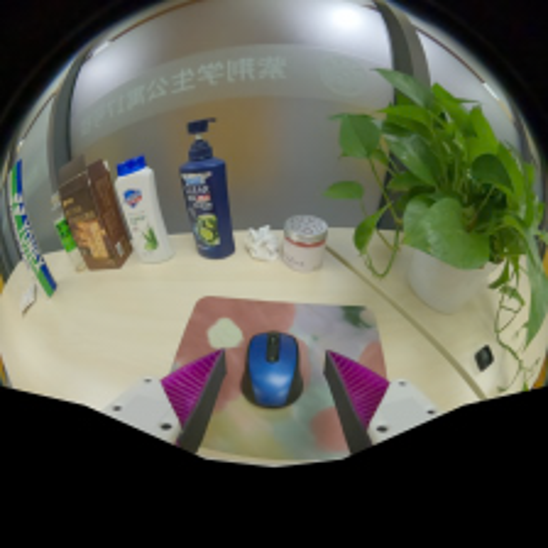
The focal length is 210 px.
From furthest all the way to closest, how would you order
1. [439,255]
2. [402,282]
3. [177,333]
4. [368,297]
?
[402,282], [368,297], [177,333], [439,255]

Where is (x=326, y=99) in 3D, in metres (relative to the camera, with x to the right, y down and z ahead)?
(0.113, -0.378, 0.335)

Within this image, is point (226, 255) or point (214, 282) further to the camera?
point (226, 255)

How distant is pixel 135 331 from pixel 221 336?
0.442ft

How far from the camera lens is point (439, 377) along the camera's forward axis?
19.2cm

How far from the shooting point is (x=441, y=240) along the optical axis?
0.113 metres

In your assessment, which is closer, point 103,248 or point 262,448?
point 262,448

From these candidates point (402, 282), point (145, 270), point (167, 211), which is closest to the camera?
point (402, 282)

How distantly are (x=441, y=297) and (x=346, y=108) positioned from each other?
425 mm

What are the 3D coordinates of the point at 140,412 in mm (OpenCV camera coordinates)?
(-59, 61, 64)

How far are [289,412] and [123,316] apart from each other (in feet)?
0.916

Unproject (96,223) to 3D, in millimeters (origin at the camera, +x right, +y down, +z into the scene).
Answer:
(-333, -93, 285)

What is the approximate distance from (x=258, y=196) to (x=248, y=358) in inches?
15.84

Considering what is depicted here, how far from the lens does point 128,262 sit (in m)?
0.375

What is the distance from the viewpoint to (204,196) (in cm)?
29.3

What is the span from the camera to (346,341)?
250 mm

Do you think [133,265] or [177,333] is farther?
[133,265]

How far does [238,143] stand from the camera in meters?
0.409

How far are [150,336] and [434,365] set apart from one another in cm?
39.4

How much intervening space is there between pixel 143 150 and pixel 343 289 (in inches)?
21.71

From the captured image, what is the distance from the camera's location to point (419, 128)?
143 millimetres

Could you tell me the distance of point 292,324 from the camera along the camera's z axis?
0.272 meters

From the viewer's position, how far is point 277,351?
206mm
